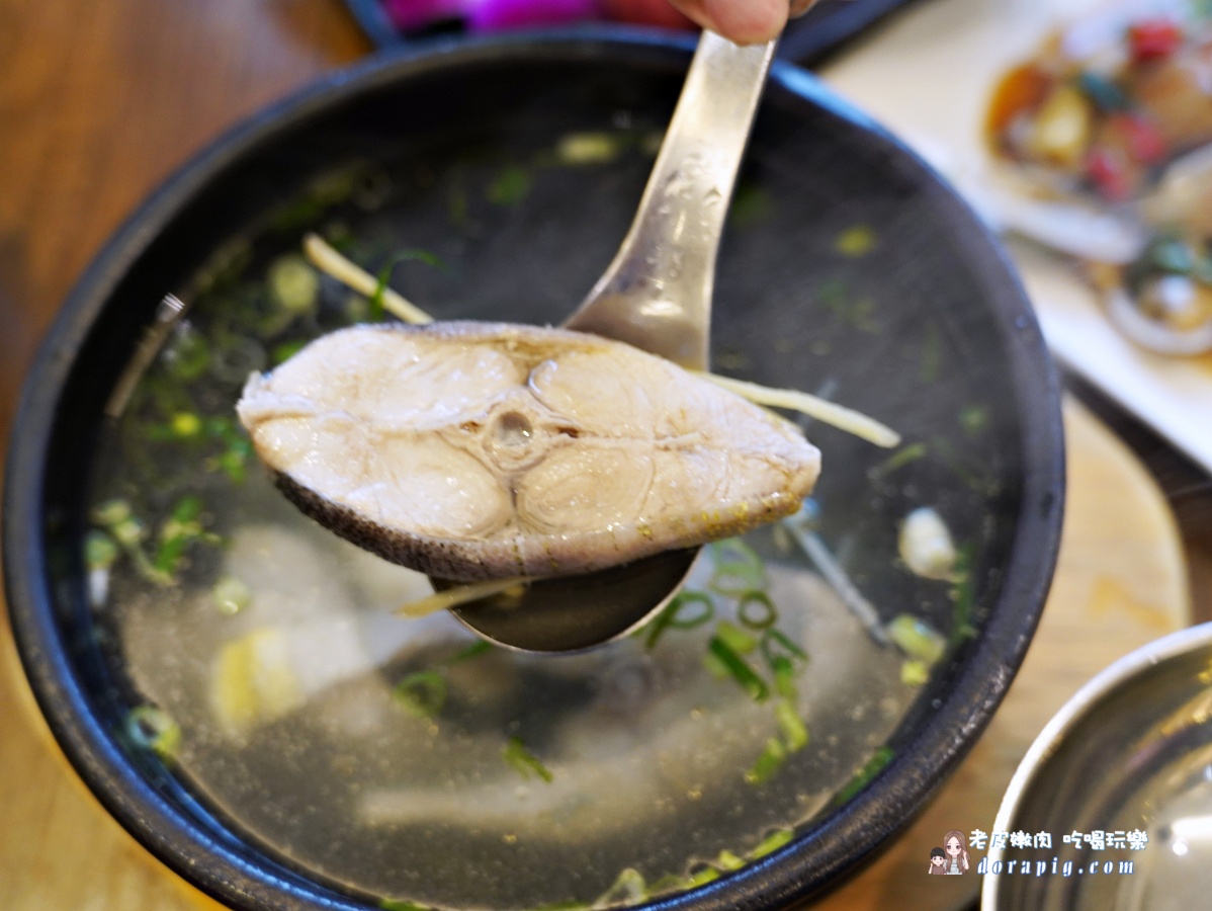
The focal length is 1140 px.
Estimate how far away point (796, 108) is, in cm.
21.8
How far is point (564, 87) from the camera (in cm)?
23.2
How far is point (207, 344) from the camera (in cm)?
22.4
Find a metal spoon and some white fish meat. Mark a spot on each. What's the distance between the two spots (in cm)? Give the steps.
Metal spoon: at (653, 323), depth ≈ 19.7 cm
White fish meat: at (518, 447), depth ≈ 17.8 cm
Offset across the image ≈ 3.1 cm
Depth offset = 19.7 - 17.8 = 1.9 cm
Straight-line distance = sqrt(offset across the image^2 + depth offset^2) = sqrt(3.1^2 + 1.9^2) = 3.6 cm
